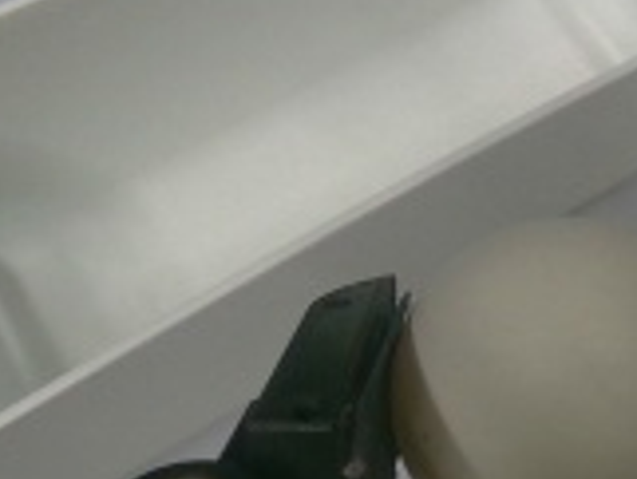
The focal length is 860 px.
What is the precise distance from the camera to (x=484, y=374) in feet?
0.284

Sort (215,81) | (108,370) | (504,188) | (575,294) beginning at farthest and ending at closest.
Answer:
(215,81) > (504,188) > (108,370) > (575,294)

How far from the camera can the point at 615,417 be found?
0.266 feet

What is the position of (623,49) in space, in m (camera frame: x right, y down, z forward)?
(0.111, -0.070, 0.305)

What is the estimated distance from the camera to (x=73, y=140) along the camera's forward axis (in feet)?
0.912

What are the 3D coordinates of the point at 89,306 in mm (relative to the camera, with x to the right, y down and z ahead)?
(-73, 23, 300)

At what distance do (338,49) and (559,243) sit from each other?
21.8 centimetres

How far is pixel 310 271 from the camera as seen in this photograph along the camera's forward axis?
0.205 m

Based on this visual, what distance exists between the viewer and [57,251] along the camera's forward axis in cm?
30.6

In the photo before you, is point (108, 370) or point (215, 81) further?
point (215, 81)

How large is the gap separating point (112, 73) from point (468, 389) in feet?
0.659

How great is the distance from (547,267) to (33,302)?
9.45 inches

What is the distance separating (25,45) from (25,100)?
20mm

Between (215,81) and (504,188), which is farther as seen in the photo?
(215,81)

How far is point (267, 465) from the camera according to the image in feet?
0.250

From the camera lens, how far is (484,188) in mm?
218

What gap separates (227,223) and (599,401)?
0.230m

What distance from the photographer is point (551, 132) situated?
0.690 feet

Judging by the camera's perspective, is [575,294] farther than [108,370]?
No

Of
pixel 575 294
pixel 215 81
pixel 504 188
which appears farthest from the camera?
pixel 215 81

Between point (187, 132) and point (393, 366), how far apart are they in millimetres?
217

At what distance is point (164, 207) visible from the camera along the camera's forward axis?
0.309 metres

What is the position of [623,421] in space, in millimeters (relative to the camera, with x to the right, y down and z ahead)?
(30, 18, 81)
